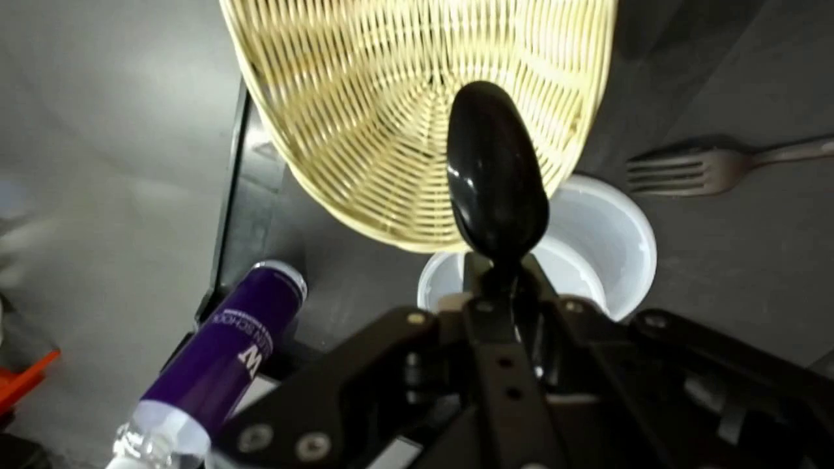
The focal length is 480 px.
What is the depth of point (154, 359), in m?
1.92
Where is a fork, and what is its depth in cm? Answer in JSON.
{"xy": [713, 171], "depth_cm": 25.0}
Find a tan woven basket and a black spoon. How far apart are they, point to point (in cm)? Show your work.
Tan woven basket: at (391, 129), depth ≈ 27.8 cm
Black spoon: at (495, 172), depth ≈ 14.7 cm
Offset across the image ≈ 5.7 cm
Depth offset = 27.8 − 14.7 = 13.1 cm
Straight-line distance = √(offset across the image² + depth offset²) = √(5.7² + 13.1²) = 14.3 cm
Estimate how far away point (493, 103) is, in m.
0.15
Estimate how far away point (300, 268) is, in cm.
35.9
